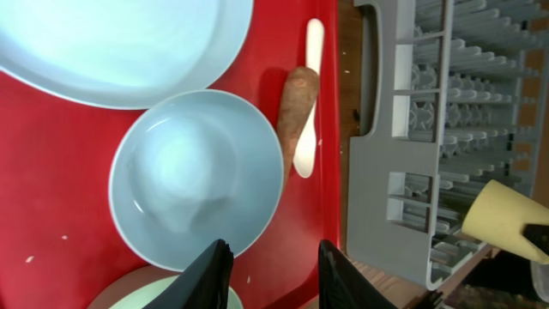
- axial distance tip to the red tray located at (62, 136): 0.09 m
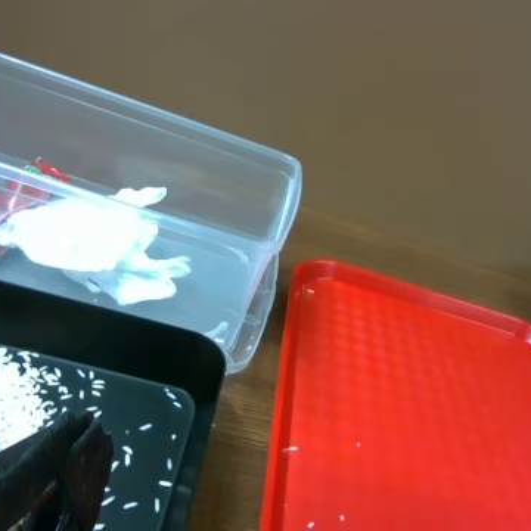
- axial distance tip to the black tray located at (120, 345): 0.17 m
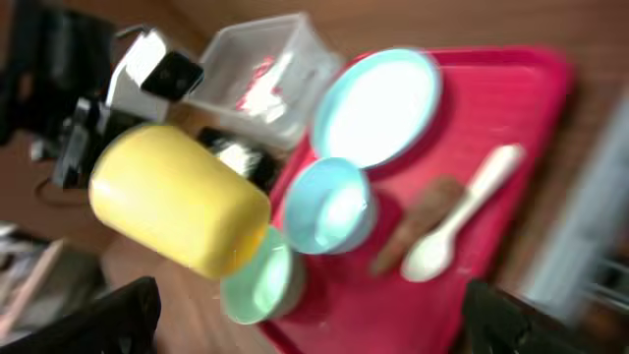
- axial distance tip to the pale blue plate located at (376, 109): 0.36 m
